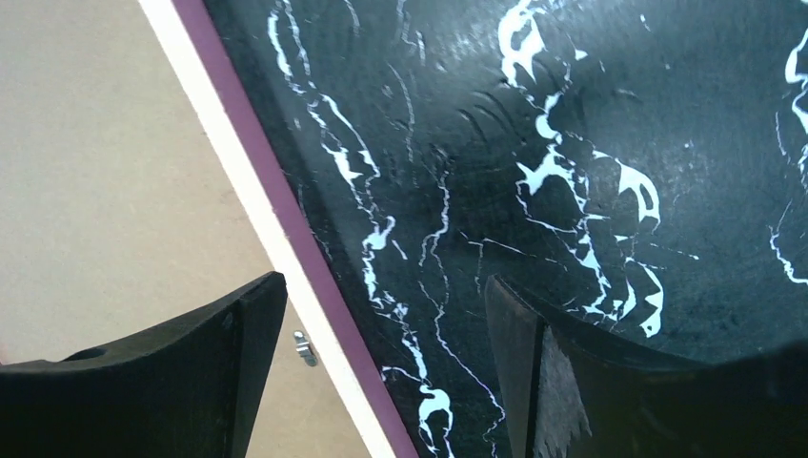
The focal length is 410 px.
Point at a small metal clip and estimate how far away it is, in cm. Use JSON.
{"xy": [304, 345], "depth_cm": 23.2}
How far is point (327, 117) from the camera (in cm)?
19.1
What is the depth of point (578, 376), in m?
0.072
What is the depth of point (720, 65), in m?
0.142
